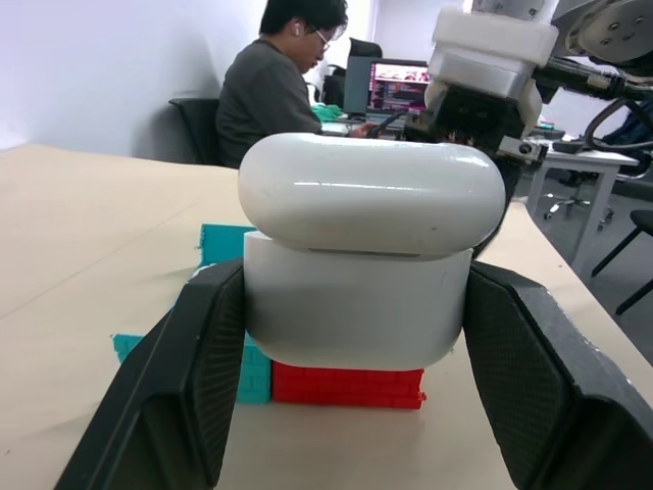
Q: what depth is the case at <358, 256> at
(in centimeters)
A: about 8.3cm
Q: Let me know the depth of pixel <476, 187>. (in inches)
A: about 3.0in
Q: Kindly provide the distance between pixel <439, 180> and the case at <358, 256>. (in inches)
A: about 0.9in
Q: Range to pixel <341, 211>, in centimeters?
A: about 7.5cm
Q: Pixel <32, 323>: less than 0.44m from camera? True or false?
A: true
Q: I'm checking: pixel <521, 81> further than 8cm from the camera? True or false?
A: true
